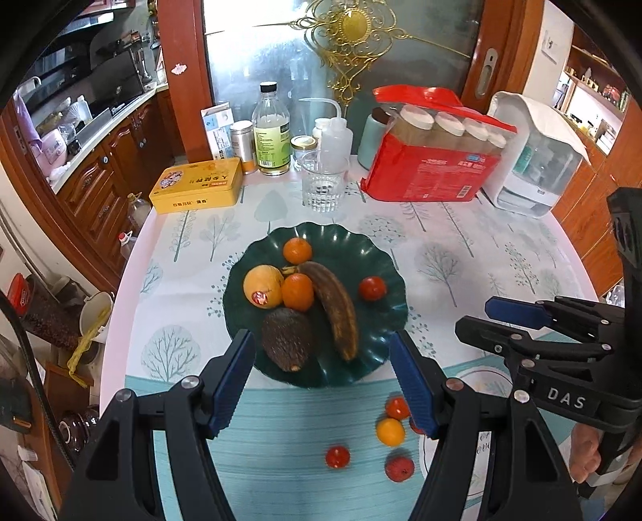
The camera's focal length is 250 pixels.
Q1. Printing this photo line by line beginning at the top, would the banana start printing earlier than the orange located at (x=391, y=433)?
A1. yes

Q2. Would the claim that the green plate located at (x=351, y=255) is smaller than the orange located at (x=391, y=433) be incorrect for the real objects?
A2. yes

Q3. Which would be less likely to stick out past the edges of a small coaster if placed on it, the orange located at (x=391, y=433) or the green plate located at (x=351, y=255)?
A3. the orange

